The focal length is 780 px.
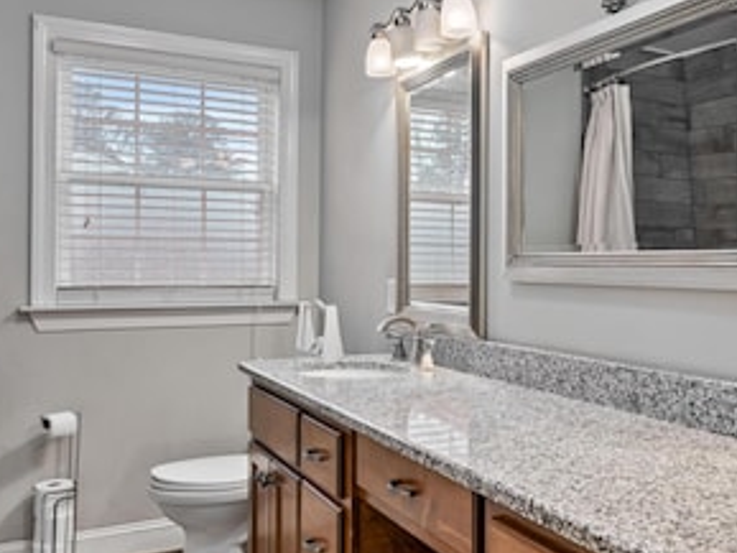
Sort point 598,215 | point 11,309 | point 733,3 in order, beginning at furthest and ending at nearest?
point 11,309
point 598,215
point 733,3

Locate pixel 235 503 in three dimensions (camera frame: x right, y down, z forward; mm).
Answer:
(-431, 777, 2818)

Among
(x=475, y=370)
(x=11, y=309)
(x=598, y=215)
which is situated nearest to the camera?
(x=598, y=215)

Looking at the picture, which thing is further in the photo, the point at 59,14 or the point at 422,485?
the point at 59,14

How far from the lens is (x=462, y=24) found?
230 cm

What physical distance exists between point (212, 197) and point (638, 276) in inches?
89.3

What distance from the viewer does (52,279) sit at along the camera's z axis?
3.32 meters

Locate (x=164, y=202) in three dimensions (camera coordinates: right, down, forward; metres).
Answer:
(-0.83, -0.32, 3.47)

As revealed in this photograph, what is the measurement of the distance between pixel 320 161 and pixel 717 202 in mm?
2417

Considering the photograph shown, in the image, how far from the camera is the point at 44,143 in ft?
10.8

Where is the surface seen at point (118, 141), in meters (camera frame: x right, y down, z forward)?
(-1.00, -0.56, 3.41)

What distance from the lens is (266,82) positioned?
3.62m

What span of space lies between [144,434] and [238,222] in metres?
0.97

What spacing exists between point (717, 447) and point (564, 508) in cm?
47

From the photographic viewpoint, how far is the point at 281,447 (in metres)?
2.24

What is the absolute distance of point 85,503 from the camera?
335 centimetres

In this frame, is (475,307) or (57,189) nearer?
(475,307)

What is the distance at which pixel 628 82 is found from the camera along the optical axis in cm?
175

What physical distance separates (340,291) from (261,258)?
0.43m

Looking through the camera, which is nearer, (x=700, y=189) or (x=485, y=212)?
(x=700, y=189)

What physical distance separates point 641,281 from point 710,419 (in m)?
0.37

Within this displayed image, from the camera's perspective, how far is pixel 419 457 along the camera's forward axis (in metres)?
1.41

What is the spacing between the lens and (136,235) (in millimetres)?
3442
